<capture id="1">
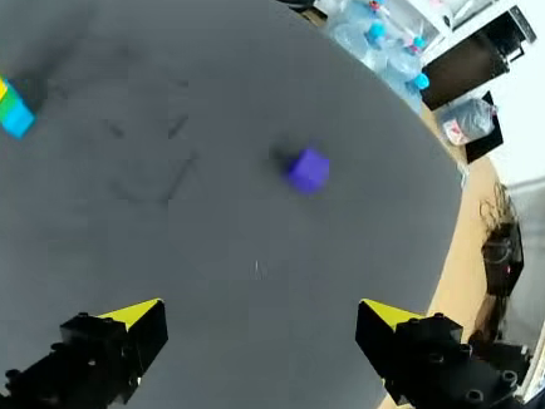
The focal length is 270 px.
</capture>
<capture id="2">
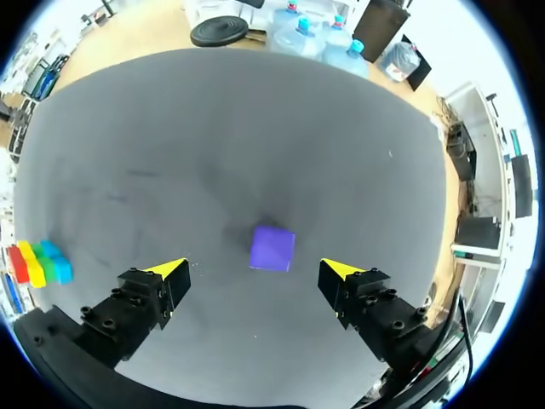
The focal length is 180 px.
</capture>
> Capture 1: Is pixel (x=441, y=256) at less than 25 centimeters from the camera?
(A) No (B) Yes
(A) No
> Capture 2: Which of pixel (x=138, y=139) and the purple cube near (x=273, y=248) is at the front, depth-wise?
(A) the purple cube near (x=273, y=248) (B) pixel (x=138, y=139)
(A) the purple cube near (x=273, y=248)
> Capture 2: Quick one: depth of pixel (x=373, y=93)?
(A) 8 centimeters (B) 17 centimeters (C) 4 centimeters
(B) 17 centimeters
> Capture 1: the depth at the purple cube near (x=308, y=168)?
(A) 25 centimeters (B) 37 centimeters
(A) 25 centimeters
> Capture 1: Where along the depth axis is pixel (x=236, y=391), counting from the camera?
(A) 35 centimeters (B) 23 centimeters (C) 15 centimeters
(B) 23 centimeters
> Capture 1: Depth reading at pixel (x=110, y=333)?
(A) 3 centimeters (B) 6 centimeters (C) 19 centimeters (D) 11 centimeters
(B) 6 centimeters
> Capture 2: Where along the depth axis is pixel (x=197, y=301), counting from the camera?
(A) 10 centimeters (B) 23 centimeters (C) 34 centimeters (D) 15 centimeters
(D) 15 centimeters
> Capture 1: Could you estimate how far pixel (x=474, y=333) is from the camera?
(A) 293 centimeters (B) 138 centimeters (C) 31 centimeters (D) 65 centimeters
(B) 138 centimeters
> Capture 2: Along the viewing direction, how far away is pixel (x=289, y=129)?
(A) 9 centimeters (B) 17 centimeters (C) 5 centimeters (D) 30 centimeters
(B) 17 centimeters
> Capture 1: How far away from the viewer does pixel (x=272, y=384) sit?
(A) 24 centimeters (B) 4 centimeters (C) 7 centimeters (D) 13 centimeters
(A) 24 centimeters
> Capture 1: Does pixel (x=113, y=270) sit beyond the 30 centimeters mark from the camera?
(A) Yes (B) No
(B) No
